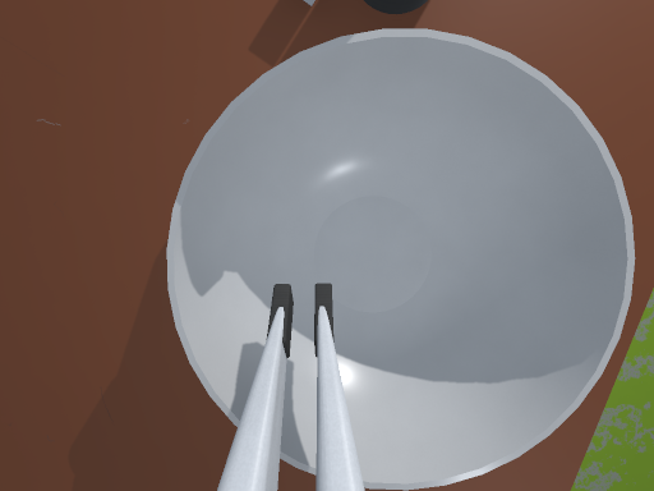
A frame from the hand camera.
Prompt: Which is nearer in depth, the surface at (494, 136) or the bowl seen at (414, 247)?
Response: the surface at (494, 136)

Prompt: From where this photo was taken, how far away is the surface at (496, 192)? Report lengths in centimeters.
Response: 15.8 centimeters

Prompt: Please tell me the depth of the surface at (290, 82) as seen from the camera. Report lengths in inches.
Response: 4.7 inches

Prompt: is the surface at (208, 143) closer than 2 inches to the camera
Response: no

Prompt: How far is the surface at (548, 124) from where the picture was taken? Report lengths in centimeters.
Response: 12.1 centimeters

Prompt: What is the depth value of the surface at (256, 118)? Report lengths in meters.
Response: 0.126 meters

